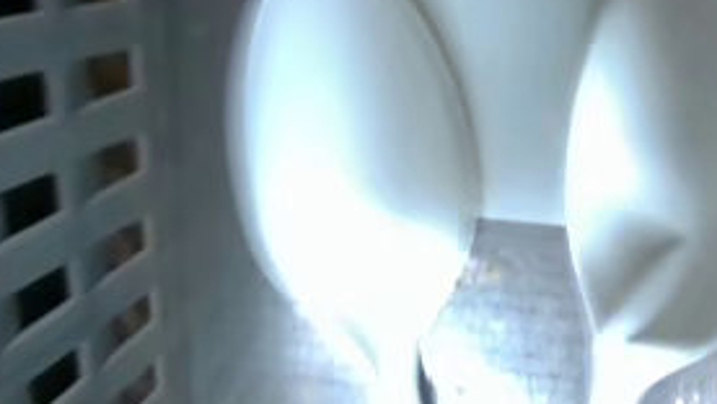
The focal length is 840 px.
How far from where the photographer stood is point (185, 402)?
0.156 m

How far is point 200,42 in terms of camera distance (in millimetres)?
134

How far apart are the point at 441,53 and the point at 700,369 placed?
0.065 meters

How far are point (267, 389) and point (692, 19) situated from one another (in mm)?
94

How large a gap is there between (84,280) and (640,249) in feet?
0.270

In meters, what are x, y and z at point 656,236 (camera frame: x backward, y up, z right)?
(-0.122, -0.005, 0.045)

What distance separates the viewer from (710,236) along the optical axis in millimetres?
120

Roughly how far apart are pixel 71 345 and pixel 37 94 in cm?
3.6

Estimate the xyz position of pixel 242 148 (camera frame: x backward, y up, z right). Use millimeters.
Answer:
(-135, 8, -18)

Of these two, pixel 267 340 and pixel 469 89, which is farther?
pixel 267 340

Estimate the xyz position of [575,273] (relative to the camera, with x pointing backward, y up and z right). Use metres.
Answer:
(-0.129, -0.011, 0.034)

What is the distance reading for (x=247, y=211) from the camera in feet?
0.456

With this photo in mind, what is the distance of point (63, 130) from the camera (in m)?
0.118

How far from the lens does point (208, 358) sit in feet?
0.502

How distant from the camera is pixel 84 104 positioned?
0.122 metres

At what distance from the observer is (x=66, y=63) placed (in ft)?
0.383

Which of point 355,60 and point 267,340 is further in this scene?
point 267,340

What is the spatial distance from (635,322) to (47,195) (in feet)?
0.284

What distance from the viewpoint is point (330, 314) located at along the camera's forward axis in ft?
0.460

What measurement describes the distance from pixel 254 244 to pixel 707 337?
0.243 ft

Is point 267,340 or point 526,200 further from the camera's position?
point 267,340
